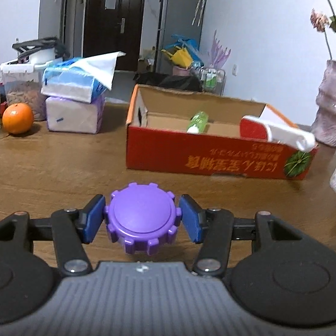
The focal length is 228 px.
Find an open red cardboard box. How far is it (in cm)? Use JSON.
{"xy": [214, 158], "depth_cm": 32.0}
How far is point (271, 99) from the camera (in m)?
1.25
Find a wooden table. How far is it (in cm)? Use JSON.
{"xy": [23, 178], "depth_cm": 28.7}
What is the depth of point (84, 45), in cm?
430.3
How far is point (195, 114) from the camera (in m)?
0.53
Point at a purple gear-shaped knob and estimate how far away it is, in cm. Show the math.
Location: (143, 222)
Endpoints: (106, 218), (181, 218)
Size in the image = 181 − 106 = 75 px
Actual size ≈ 4.6 cm
Depth = focal length × actual size / size in the image = 228 × 4.6 / 75 = 14.0 cm
